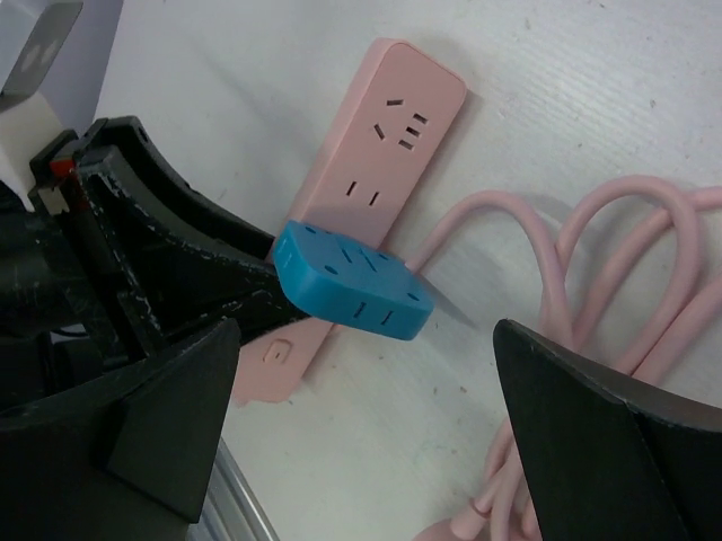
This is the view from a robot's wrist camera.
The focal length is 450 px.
In the left-right direction, the blue plug is displaced from the claw by 0.2 inches to the left.
